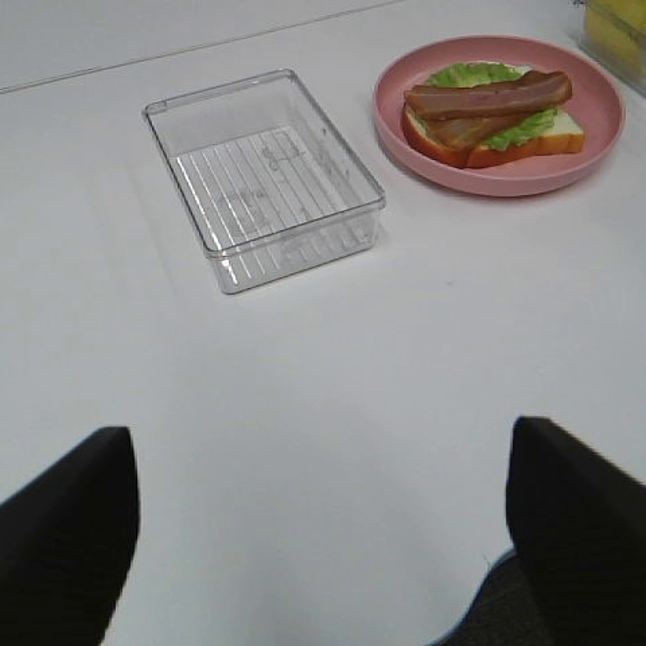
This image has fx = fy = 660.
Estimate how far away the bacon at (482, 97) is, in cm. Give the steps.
Physical span ≈ 13.4 cm
Edge pixels: (409, 107), (570, 86)
Span in the image = sqrt((570 - 409)^2 + (107 - 86)^2) = 162 px
Depth = focal length * physical span / span in the image = 660 * 13.4 / 162 = 54.6 cm
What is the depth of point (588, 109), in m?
0.582
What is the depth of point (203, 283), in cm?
48.3
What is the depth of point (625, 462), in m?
0.384
